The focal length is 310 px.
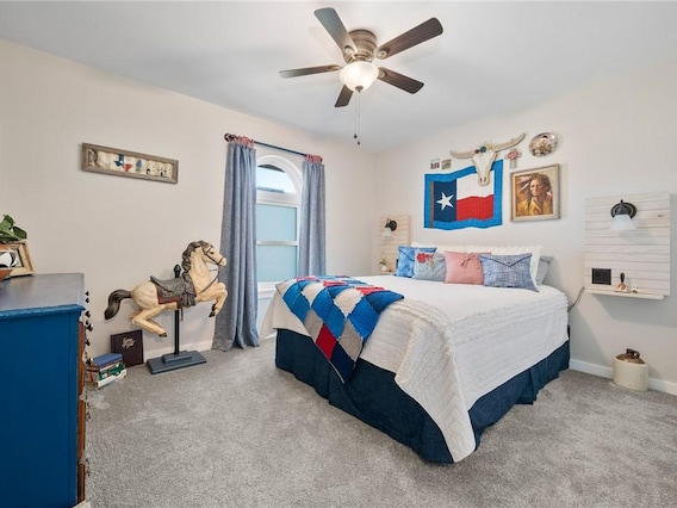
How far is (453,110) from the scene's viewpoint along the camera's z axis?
3.35 meters

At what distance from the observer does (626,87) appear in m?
2.70

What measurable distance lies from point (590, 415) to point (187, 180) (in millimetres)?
3768

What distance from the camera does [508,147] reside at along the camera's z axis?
336cm

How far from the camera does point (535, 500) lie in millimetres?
1361

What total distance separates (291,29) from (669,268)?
3258 millimetres

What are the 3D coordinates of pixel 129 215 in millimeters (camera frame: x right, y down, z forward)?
(-1923, -356, 2733)

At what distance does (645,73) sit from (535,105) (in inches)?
29.9

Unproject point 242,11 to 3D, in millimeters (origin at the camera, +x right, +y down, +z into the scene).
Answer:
(-614, -1536, 1925)

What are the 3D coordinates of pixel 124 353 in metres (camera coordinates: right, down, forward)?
(-1.86, 0.86, 2.59)

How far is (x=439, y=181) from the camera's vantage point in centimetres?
396

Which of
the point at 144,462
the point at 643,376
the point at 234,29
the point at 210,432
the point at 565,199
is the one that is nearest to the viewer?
the point at 144,462

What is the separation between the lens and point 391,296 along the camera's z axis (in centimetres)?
188

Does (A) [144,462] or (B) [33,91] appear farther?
(B) [33,91]

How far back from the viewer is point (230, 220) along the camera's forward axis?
3.27 m

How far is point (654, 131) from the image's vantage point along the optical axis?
8.46ft

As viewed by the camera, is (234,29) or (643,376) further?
(643,376)

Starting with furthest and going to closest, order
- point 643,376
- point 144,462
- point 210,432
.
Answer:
point 643,376 > point 210,432 > point 144,462

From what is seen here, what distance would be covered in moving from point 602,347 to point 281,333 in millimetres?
2804

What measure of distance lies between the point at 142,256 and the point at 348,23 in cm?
256

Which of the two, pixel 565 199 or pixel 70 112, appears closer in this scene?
pixel 70 112

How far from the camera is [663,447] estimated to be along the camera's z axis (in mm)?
1766

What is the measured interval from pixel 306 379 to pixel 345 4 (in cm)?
257
